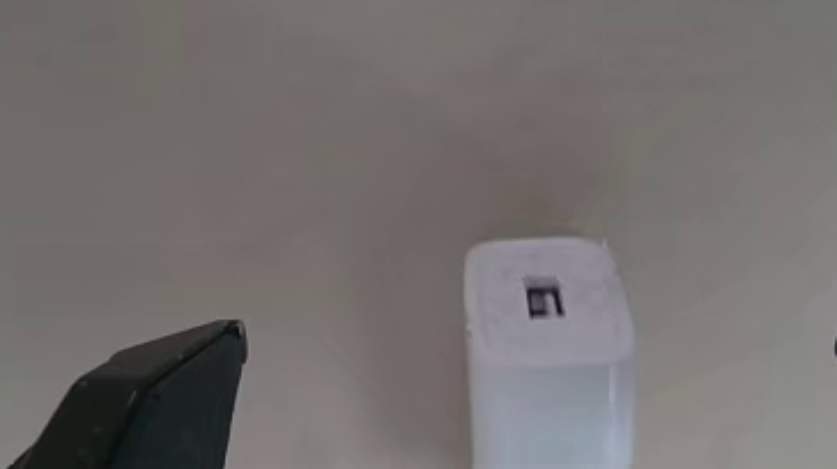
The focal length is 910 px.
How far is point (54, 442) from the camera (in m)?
0.070
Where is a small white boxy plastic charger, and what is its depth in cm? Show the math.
Location: (548, 431)
Opposite edges: (472, 432), (632, 425)
Span in pixels = sqrt((632 - 472)**2 + (432 - 425)**2) = 160 px
Actual span ~ 2.1 cm
Distance = focal length * actual span / span in pixels = 910 * 2.1 / 160 = 11.9 cm
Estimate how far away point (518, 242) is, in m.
0.133
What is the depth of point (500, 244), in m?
0.132
